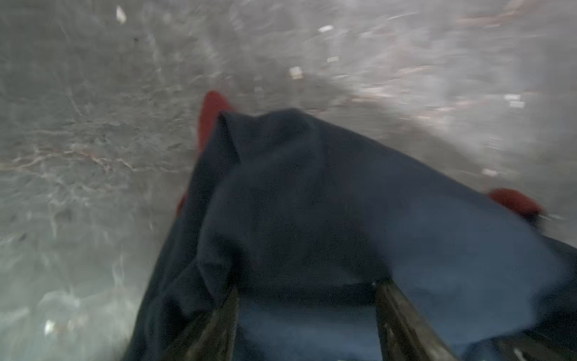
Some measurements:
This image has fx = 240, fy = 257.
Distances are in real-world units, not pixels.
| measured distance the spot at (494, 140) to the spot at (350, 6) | 130 mm |
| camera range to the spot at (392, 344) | 76 mm |
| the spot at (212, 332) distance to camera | 75 mm |
